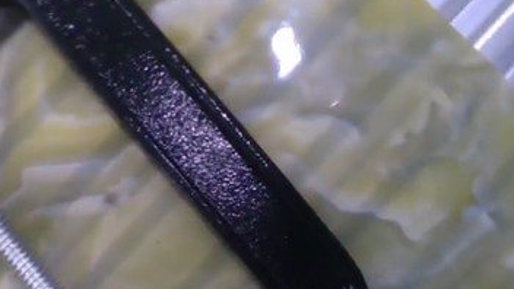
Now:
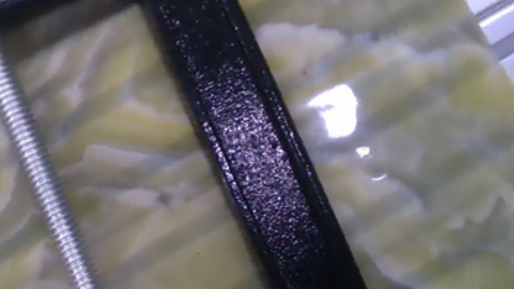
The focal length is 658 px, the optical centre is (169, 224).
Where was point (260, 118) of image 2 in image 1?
[177, 96]
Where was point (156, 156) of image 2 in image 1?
[91, 161]
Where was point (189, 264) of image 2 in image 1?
[153, 255]
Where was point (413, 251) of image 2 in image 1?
[364, 179]
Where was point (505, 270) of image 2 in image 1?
[457, 171]
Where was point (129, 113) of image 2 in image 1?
[52, 127]
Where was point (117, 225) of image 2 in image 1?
[73, 238]
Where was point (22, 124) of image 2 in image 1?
out of view
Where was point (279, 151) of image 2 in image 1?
[206, 121]
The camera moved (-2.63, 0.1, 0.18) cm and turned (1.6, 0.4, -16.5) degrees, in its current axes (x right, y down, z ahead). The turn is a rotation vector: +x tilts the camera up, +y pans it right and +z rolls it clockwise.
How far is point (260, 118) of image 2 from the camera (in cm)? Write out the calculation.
In image 1: (177, 96)
Lens distortion: small
Corrected for the turn = (177, 96) rotated by (-1.6, -0.4, 16.5) degrees = (206, 122)
Disparity in x = 206 - 260 = -54 px
Pixels from centre = 206 - 169 = 37 px
Depth = (focal length * move right - pixels from centre * move ahead) / disparity = (658 * (-2.63) - 37 * 0.18) / (-54) = (-1730.54 - 6.66) / (-54) = -1737.2 / (-54) = 32.2 cm
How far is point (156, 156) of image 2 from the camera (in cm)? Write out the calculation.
In image 1: (91, 161)
Lens distortion: small
Corrected for the turn = (91, 161) rotated by (-1.6, -0.4, 16.5) degrees = (105, 159)
Disparity in x = 105 - 156 = -51 px
Pixels from centre = 105 - 169 = -64 px
Depth = (focal length * move right - pixels from centre * move ahead) / disparity = (658 * (-2.63) - (-64) * 0.18) / (-51) = (-1730.54 - (-11.52)) / (-51) = -1719.02 / (-51) = 33.7 cm
